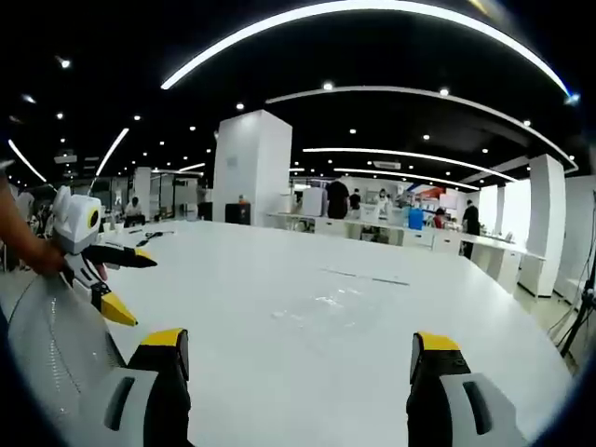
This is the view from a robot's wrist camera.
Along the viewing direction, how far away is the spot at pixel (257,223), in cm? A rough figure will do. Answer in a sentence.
Along the camera's viewing axis, the spot at pixel (257,223) is 291 cm out.
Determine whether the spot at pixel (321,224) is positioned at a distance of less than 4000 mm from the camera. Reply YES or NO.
YES.
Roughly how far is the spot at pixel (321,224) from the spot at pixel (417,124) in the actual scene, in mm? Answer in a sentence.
The vector from the spot at pixel (321,224) to the spot at pixel (417,124) has a length of 2999 mm.
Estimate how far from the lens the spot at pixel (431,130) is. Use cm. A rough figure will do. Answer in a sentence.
The spot at pixel (431,130) has a depth from the camera of 296 cm.
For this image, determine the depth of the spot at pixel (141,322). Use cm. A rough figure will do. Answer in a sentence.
The depth of the spot at pixel (141,322) is 25 cm.
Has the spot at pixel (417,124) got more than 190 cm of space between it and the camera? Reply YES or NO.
YES.
